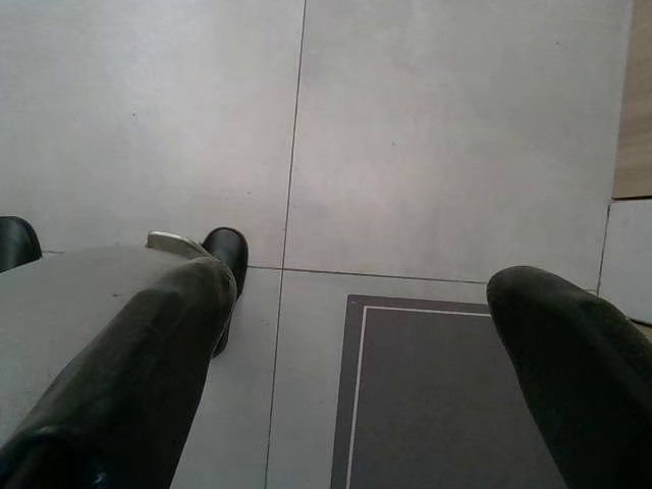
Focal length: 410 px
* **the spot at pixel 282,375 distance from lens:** 64.0 cm
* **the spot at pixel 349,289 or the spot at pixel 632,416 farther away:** The spot at pixel 349,289
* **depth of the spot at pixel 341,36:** 60.8 cm
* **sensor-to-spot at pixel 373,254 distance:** 64.6 cm
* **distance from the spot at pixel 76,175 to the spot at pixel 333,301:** 42.1 cm
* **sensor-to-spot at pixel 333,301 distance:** 64.5 cm
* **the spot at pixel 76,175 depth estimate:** 59.5 cm
